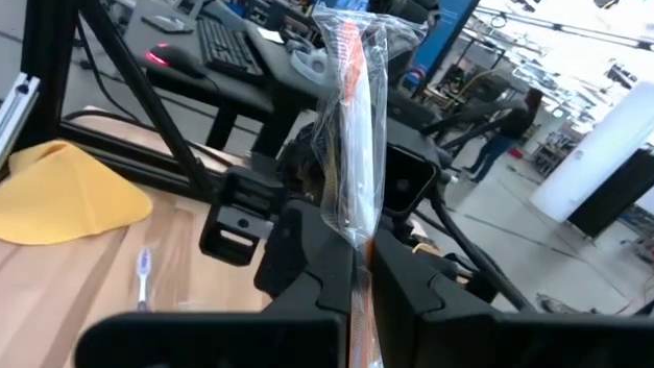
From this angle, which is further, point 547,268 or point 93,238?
point 547,268

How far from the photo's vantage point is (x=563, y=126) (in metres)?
5.057

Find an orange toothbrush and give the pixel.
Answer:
(349, 143)

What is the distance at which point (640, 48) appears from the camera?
4314 millimetres

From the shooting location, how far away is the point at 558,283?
3450 mm

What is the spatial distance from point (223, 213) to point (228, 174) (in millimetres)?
24

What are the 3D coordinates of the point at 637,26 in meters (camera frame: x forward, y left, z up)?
(4.240, -3.918, 1.984)

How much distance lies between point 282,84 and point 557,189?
573.5cm

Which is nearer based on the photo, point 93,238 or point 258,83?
point 93,238

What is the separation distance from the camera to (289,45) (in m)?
1.141

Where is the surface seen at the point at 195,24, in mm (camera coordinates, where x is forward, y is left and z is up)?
(1114, 432, 524)

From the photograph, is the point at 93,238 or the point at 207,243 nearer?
the point at 207,243

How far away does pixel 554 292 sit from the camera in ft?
10.501

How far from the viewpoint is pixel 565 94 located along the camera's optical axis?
4842mm

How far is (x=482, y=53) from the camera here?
4824 mm

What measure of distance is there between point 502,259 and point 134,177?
3.516m

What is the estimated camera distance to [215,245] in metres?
0.209

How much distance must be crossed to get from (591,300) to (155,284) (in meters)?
4.400
